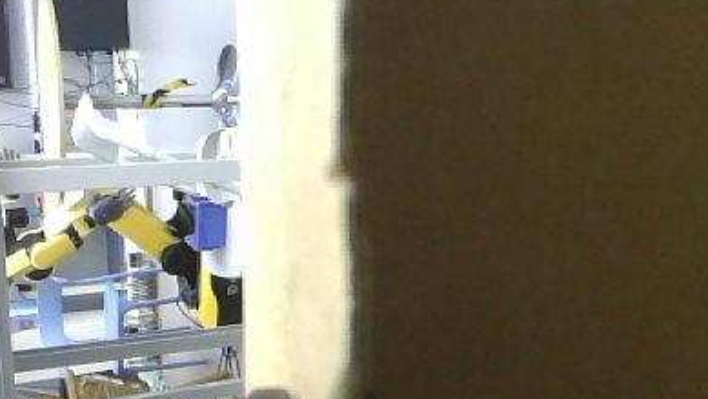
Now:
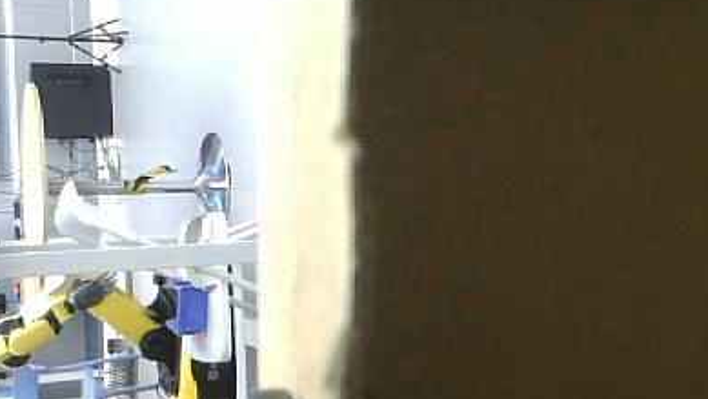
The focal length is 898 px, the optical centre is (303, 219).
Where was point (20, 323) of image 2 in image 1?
[42, 237]
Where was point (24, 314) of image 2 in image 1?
[45, 228]
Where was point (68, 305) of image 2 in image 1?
[88, 219]
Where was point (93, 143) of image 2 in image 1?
[110, 55]
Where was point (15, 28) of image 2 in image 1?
out of view
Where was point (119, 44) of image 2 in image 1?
out of view
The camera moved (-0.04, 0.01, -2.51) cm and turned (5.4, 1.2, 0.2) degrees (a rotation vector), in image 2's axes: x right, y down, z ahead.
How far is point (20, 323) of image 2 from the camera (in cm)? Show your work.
In image 1: (42, 237)
Lens distortion: small
Corrected for the turn = (42, 237) rotated by (-5.4, -1.2, -0.2) degrees = (20, 323)
Shift in x = 20 - 20 = 0 px, too small to triangulate
Depth by eye: about 578.2 cm
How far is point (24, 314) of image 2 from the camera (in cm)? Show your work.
In image 1: (45, 228)
Lens distortion: small
Corrected for the turn = (45, 228) rotated by (-5.4, -1.2, -0.2) degrees = (23, 314)
Shift in x = 23 - 24 = -1 px, too small to triangulate
Depth by eye: about 573.3 cm
